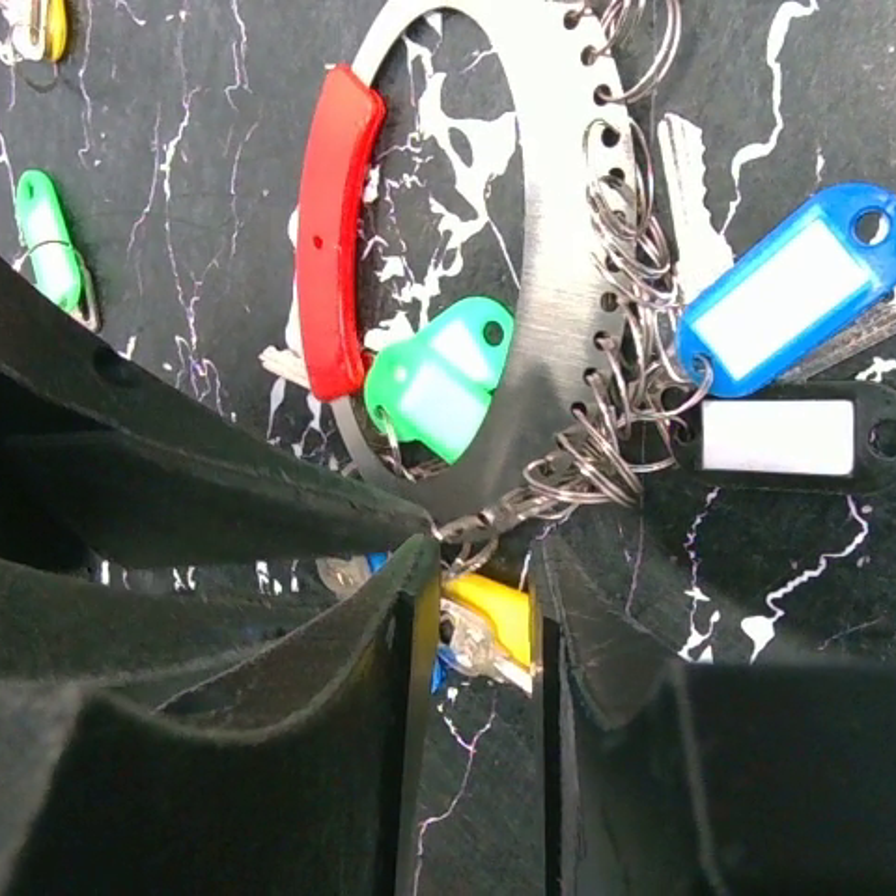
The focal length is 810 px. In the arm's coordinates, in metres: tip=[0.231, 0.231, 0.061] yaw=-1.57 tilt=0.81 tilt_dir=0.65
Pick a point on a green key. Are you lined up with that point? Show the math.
Green key: pixel (435, 372)
Where the gripper would land if lowered vertically: (577, 498)
Gap right in the image ≈ -0.037 m
Gap up in the image ≈ 0.026 m
Image right, in the arm's axes = (cos(yaw), sin(yaw)) = (cos(-1.57), sin(-1.57)) = (0.001, -1.000)
Image up, in the arm's axes = (-sin(yaw), cos(yaw)) = (1.000, 0.001)
Move = gap right * image right + gap up * image up = -0.037 * (0.001, -1.000) + 0.026 * (1.000, 0.001) = (0.026, 0.037) m
Goal = tip + move = (0.231, 0.231) + (0.026, 0.037) = (0.257, 0.268) m
Length of the move = sqrt(0.026^2 + 0.037^2) = 0.045 m
Lined up (within 0.02 m)? 0.045 >= 0.02, so no
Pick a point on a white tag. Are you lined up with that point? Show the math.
White tag: pixel (766, 437)
Where the gripper would land if lowered vertically: (577, 498)
Gap right in the image ≈ 0.040 m
Gap up in the image ≈ 0.018 m
Image right, in the arm's axes = (cos(yaw), sin(yaw)) = (cos(-1.57), sin(-1.57)) = (0.001, -1.000)
Image up, in the arm's axes = (-sin(yaw), cos(yaw)) = (1.000, 0.001)
Move = gap right * image right + gap up * image up = 0.040 * (0.001, -1.000) + 0.018 * (1.000, 0.001) = (0.018, -0.040) m
Goal = tip + move = (0.231, 0.231) + (0.018, -0.040) = (0.249, 0.191) m
Length of the move = sqrt(0.018^2 + (-0.040)^2) = 0.044 m
Lined up (within 0.02 m)? 0.044 >= 0.02, so no
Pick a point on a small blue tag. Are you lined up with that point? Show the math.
Small blue tag: pixel (826, 266)
Where the gripper would land if lowered vertically: (577, 498)
Gap right in the image ≈ 0.049 m
Gap up in the image ≈ 0.052 m
Image right, in the arm's axes = (cos(yaw), sin(yaw)) = (cos(-1.57), sin(-1.57)) = (0.001, -1.000)
Image up, in the arm's axes = (-sin(yaw), cos(yaw)) = (1.000, 0.001)
Move = gap right * image right + gap up * image up = 0.049 * (0.001, -1.000) + 0.052 * (1.000, 0.001) = (0.052, -0.049) m
Goal = tip + move = (0.231, 0.231) + (0.052, -0.049) = (0.283, 0.182) m
Length of the move = sqrt(0.052^2 + (-0.049)^2) = 0.071 m
Lined up (within 0.02 m)? 0.071 >= 0.02, so no
